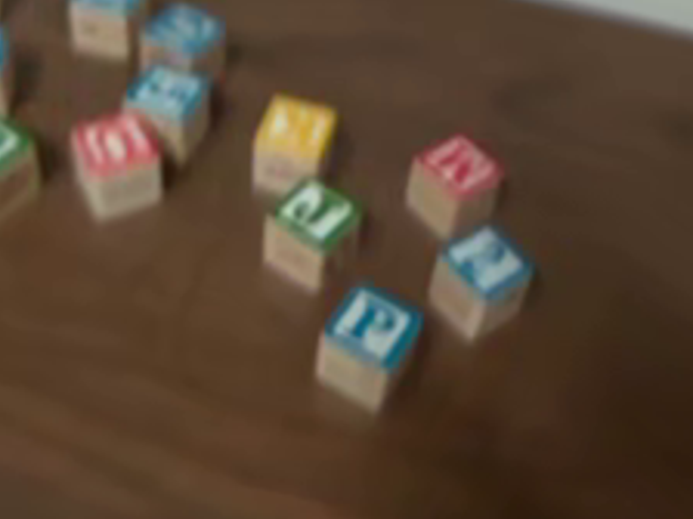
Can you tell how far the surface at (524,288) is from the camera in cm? About 42.0 centimeters.
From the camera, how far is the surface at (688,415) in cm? About 41.5 centimeters.
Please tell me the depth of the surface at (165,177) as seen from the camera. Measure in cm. About 46.7 centimeters.
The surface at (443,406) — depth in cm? About 40.9 centimeters.
